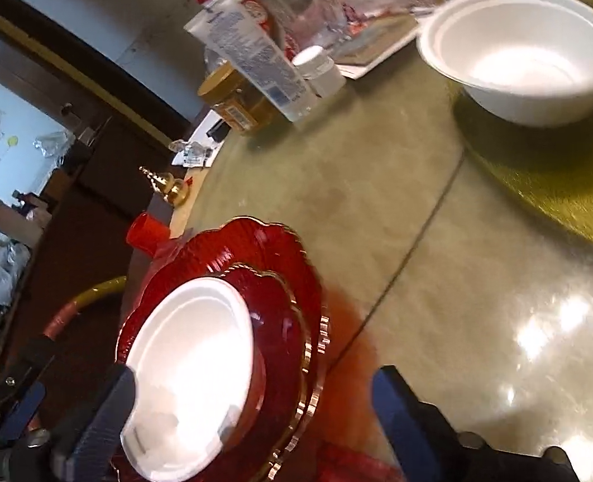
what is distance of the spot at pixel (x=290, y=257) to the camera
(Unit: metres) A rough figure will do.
0.19 metres from the camera.
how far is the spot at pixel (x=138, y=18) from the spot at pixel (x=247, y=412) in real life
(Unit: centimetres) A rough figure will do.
approx 181 centimetres
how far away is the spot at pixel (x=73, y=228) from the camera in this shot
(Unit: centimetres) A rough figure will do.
Maybe 101 centimetres.
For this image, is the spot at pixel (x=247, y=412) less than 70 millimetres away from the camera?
No.
